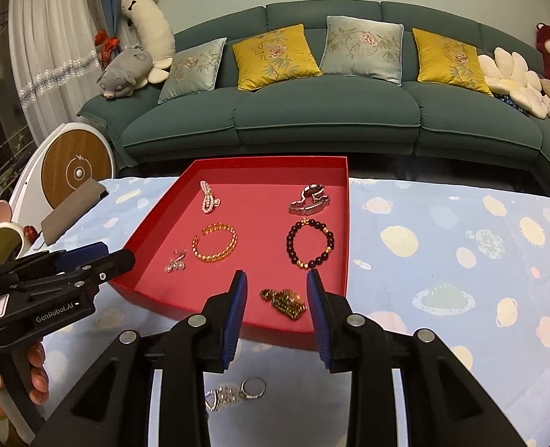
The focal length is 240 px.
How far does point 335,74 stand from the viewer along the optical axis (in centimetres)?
97.9

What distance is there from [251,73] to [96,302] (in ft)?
3.789

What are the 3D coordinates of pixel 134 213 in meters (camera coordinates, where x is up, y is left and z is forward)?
(0.016, 0.252, 0.370)

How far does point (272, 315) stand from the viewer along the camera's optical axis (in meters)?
0.209

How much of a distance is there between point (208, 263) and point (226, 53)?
1353mm

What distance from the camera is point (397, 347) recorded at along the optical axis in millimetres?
68

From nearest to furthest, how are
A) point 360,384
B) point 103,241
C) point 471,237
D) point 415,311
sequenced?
point 360,384
point 415,311
point 471,237
point 103,241

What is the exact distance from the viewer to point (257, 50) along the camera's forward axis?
0.986m

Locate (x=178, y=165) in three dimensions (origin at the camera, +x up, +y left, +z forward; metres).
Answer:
(0.357, 0.609, 1.372)

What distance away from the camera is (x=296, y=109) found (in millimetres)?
777

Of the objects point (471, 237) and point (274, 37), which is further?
point (274, 37)

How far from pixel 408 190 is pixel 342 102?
0.577 m

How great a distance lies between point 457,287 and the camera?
7.30 inches

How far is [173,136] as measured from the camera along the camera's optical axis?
939 mm

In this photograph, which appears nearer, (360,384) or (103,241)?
(360,384)

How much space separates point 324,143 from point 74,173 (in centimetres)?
116.9

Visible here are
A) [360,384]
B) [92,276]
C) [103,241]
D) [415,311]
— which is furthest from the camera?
[103,241]

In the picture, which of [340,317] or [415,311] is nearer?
[340,317]

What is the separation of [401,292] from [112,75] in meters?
1.479

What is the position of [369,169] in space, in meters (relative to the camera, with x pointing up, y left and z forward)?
(0.252, -0.445, 1.028)

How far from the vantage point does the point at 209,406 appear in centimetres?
15.0

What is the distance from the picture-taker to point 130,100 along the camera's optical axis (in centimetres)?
105.7

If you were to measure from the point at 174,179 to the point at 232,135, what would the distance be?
532 millimetres
